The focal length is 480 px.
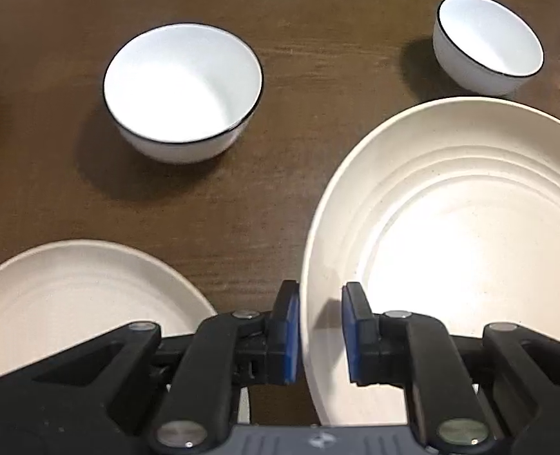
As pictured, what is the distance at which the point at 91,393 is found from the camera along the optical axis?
0.069m

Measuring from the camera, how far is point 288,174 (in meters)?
0.371

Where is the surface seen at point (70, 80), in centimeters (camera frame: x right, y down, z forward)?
(-18.7, -12.4, 38.3)

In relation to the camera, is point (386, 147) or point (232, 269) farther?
point (232, 269)

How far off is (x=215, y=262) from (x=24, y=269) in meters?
0.131

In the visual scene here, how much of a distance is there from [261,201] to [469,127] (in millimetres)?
187

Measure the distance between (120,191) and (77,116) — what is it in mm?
84

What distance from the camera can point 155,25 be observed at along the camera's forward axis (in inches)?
16.77

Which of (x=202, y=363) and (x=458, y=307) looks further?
(x=458, y=307)

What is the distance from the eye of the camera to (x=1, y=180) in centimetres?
33.4

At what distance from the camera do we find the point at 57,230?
0.325 metres

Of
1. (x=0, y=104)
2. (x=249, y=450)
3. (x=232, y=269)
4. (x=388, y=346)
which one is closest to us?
(x=249, y=450)

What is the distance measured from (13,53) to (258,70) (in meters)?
0.253

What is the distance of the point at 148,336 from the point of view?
93 millimetres

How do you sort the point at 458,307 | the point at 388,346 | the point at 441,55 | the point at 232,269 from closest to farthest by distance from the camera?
the point at 388,346, the point at 458,307, the point at 232,269, the point at 441,55

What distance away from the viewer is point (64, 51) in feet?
1.306

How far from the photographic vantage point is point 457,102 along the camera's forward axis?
0.635 feet

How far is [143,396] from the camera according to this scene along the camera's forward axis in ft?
0.270

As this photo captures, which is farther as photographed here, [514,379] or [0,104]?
[0,104]

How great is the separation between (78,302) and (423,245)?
0.704ft

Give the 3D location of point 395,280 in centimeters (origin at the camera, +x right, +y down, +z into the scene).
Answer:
(4.4, 2.1, 18.1)

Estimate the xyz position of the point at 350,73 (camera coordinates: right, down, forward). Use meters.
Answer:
(0.064, -0.142, 0.428)

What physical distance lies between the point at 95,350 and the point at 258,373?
37 mm
